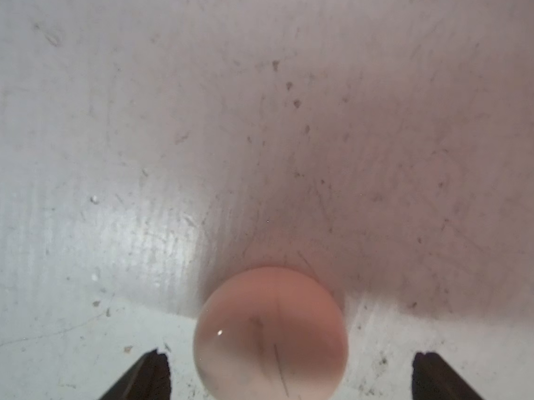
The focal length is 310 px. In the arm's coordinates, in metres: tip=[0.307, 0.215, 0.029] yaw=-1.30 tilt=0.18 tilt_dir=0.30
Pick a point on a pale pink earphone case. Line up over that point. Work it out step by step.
Pale pink earphone case: pixel (270, 345)
Going straight down, the gripper lands at: (301, 372)
Offset right in the image: about -0.010 m
Offset up in the image: about 0.009 m
Image right, in the arm's axes = (cos(yaw), sin(yaw)) = (cos(-1.30), sin(-1.30)) = (0.267, -0.964)
Image up, in the arm's axes = (-sin(yaw), cos(yaw)) = (0.964, 0.267)
Move = offset right * image right + offset up * image up = -0.010 * (0.267, -0.964) + 0.009 * (0.964, 0.267) = (0.006, 0.012) m
Goal = tip + move = (0.307, 0.215) + (0.006, 0.012) = (0.313, 0.227) m
Distance to move = sqrt(0.006^2 + 0.012^2) = 0.013 m
Already lined up (within 0.02 m)? 0.013 < 0.02, so yes
